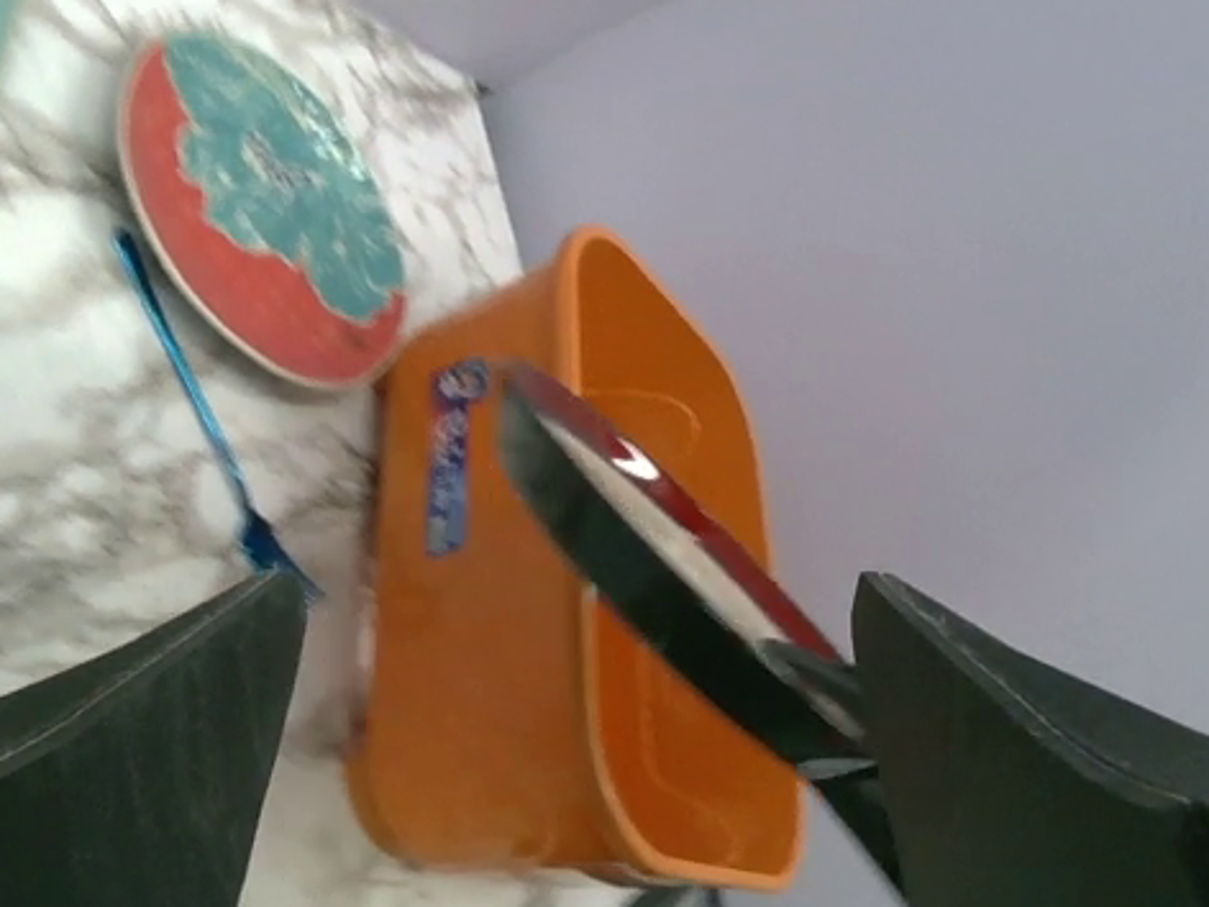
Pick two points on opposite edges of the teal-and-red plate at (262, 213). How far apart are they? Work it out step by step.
Real size ≈ 21.4 cm
Opposite edges: (154, 43), (370, 380)
Size in pixels = sqrt((370 - 154)^2 + (380 - 43)^2) = 400 px
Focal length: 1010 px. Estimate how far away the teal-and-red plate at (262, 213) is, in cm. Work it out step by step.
Distance = focal length * real size / size in pixels = 1010 * 21.4 / 400 = 54.0 cm
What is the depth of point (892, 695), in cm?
13.2
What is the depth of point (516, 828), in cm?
48.4
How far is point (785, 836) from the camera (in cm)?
64.2
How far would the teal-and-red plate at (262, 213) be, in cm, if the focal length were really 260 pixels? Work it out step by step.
Distance = focal length * real size / size in pixels = 260 * 21.4 / 400 = 13.9 cm
